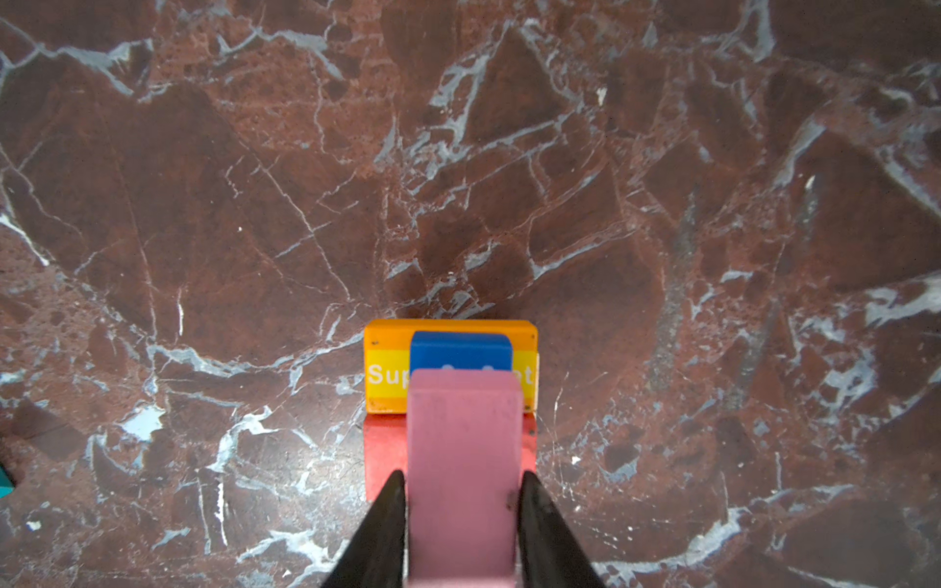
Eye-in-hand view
(1) how far in front of the tool tip is the blue cube, along the approach
Solution: 1.8 centimeters.
(2) In your own frame, how far and which ways do you need to move to touch the pink block?
Solution: Right: 0.3 centimeters, up: 1.7 centimeters, back: 0.5 centimeters.
(3) Before approaching the blue cube, how far must I move horizontally and vertically to be lined up?
A) right: 0.2 centimeters, up: 3.1 centimeters B) right: 0.2 centimeters, down: 3.1 centimeters
Solution: A)
